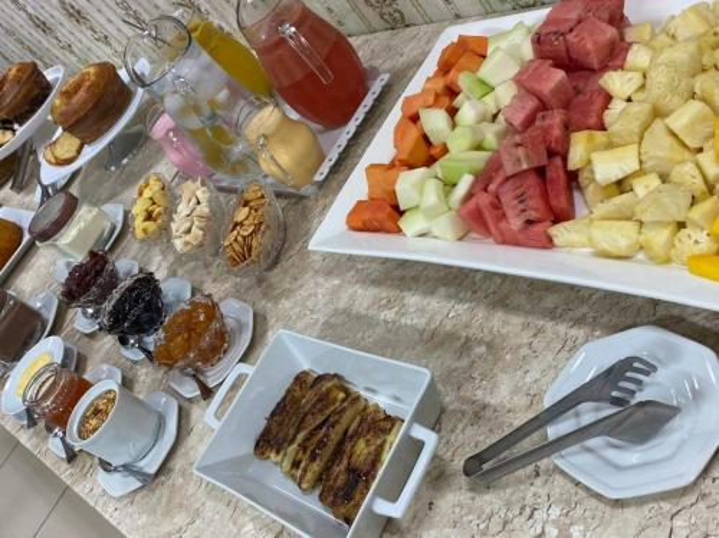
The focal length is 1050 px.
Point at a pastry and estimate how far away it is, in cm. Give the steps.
Location: (91, 102)
Opposite edges: (65, 130), (118, 75)
Apparent span = sqrt((118 - 65)**2 + (130 - 75)**2) = 76 px
True span ~ 13.4 cm
Distance = focal length * true span / apparent span = 1050 * 13.4 / 76 = 185.1 cm
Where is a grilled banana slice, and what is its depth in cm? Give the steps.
Location: (284, 419)
Opposite edges: (263, 458), (308, 370)
Apparent span = sqrt((308 - 263)**2 + (458 - 370)**2) = 99 px
True span ~ 11.9 cm
Distance = focal length * true span / apparent span = 1050 * 11.9 / 99 = 126.2 cm
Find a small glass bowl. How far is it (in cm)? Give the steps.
Location: (265, 233)
Opposite edges: (249, 271), (268, 187)
Apparent span = sqrt((268 - 249)**2 + (271 - 187)**2) = 86 px
True span ~ 12.3 cm
Distance = focal length * true span / apparent span = 1050 * 12.3 / 86 = 150.2 cm
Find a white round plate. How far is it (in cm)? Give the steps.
Location: (88, 148)
Opposite edges: (40, 179), (143, 94)
Apparent span = sqrt((143 - 40)**2 + (179 - 94)**2) = 134 px
True span ~ 24.4 cm
Distance = focal length * true span / apparent span = 1050 * 24.4 / 134 = 191.2 cm
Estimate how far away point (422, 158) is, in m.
1.40
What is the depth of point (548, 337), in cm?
121.8
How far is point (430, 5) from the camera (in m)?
1.62
